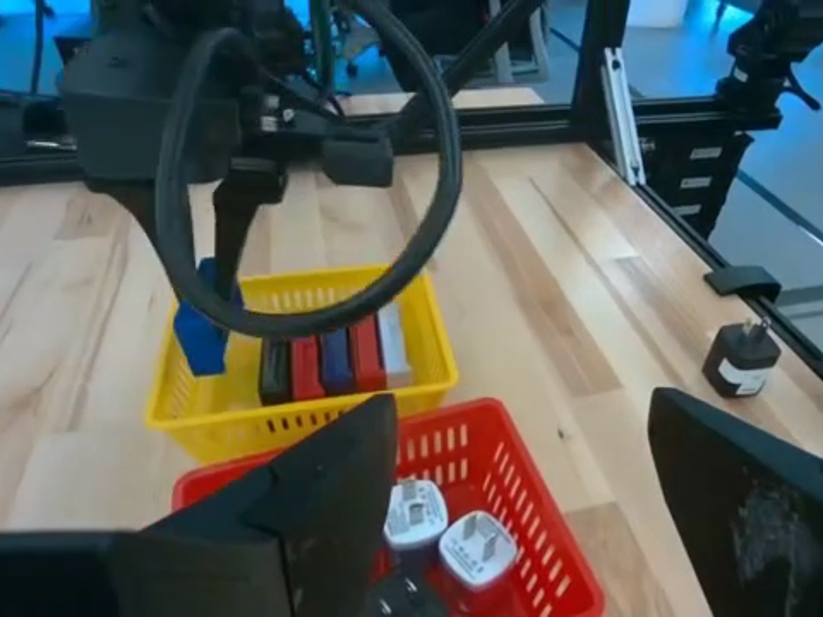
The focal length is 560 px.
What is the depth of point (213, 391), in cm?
34.3
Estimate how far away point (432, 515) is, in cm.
25.4
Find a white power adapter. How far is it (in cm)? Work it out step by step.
Position in the image: (477, 540)
Edge pixels: (452, 575), (503, 524)
Size in pixels = √((503 − 452)² + (575 − 524)²) = 72 px
Physical size ≈ 3.1 cm
Depth = focal length × physical size ÷ size in pixels = 560 × 3.1 ÷ 72 = 24.1 cm
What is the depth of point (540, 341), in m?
0.401
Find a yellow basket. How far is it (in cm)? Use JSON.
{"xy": [198, 422], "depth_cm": 26.3}
